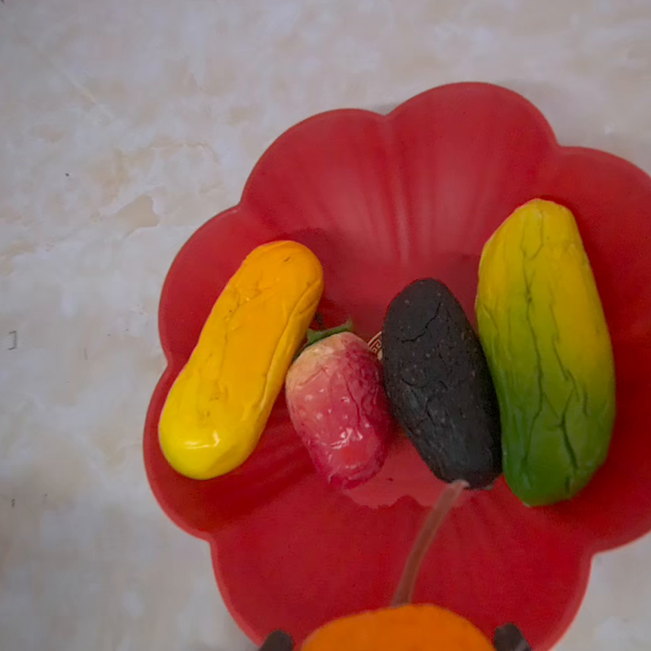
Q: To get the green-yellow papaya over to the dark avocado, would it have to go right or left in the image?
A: left
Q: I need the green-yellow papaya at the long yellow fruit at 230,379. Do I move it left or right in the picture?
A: left
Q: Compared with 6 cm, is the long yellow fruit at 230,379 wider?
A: no
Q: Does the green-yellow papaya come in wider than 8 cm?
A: no
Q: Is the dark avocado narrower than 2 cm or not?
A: no
